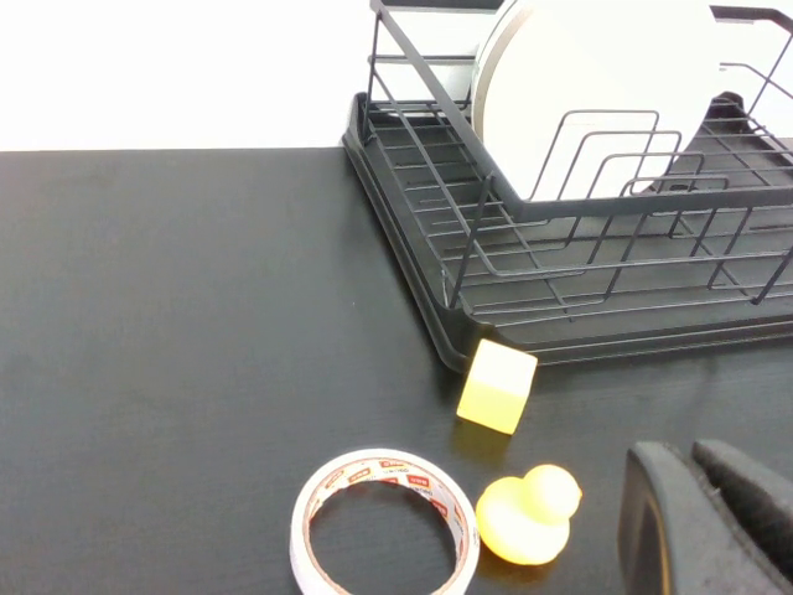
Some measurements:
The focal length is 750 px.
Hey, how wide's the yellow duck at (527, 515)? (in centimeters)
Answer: 5.3 centimeters
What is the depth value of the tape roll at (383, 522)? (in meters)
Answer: 0.401 meters
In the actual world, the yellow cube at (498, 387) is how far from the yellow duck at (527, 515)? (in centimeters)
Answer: 8.1 centimeters
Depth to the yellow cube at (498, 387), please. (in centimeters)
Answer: 44.0 centimeters
